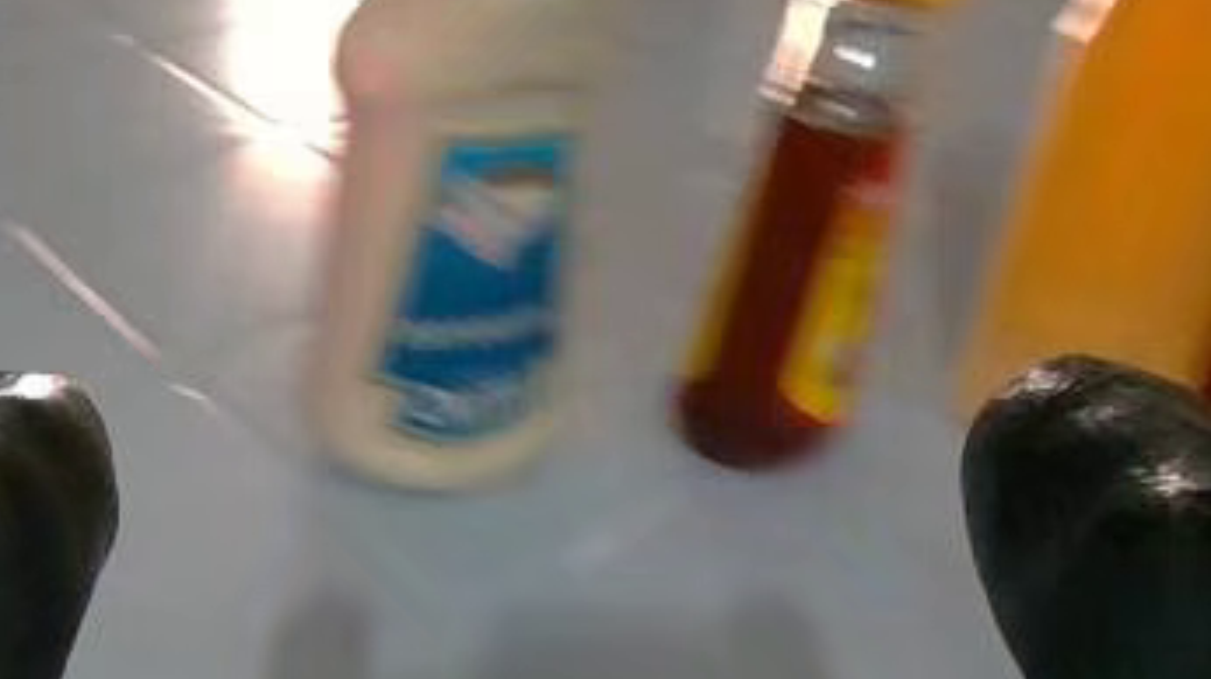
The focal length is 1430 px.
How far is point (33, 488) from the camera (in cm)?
8.7
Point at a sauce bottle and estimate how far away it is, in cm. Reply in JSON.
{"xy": [771, 379], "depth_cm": 31.4}
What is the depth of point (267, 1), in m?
0.65
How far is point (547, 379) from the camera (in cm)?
31.2
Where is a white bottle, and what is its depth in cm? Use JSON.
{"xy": [467, 57], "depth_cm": 25.8}
